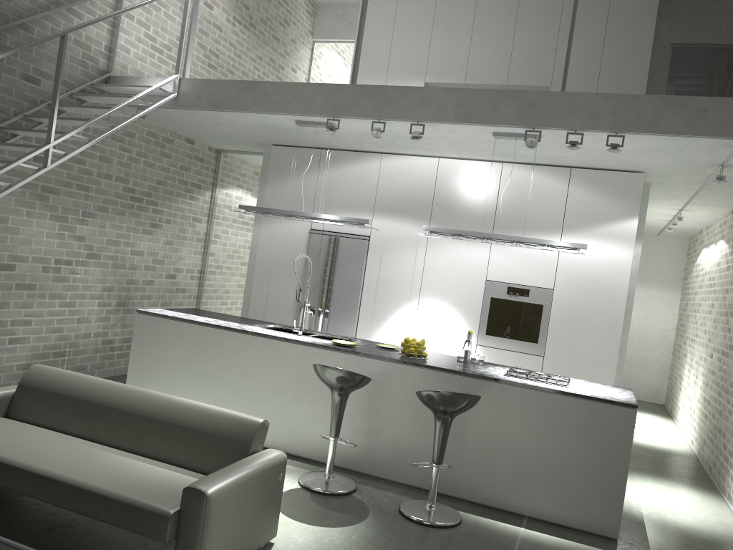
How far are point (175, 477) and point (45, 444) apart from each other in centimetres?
84

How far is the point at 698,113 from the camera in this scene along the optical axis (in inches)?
188

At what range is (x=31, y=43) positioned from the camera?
15.6ft

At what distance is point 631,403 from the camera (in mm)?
4514

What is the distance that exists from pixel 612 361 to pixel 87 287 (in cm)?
553

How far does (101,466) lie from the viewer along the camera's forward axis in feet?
11.2

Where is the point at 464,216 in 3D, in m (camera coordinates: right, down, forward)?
(1.07, -0.63, 6.87)

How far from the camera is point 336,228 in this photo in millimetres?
7382

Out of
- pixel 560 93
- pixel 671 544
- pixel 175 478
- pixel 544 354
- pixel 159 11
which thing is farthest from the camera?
pixel 159 11

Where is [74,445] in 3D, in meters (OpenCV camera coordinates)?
(-1.71, 0.99, 3.71)

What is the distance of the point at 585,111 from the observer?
5054 mm

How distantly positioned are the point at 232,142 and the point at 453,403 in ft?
16.6

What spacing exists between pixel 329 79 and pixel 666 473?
25.6ft

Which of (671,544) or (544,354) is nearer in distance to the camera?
(671,544)

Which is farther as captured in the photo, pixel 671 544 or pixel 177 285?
pixel 177 285

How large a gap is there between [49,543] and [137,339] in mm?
2793

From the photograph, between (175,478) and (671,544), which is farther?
(671,544)

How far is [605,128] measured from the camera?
16.4 ft

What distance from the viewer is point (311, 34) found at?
10805mm

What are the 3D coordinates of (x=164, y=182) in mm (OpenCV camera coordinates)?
(-2475, -1130, 7797)

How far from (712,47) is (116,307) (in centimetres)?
859

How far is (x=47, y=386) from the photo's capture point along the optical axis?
4.14 metres

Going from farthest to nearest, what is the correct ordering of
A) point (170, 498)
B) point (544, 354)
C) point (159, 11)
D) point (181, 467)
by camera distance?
point (159, 11)
point (544, 354)
point (181, 467)
point (170, 498)
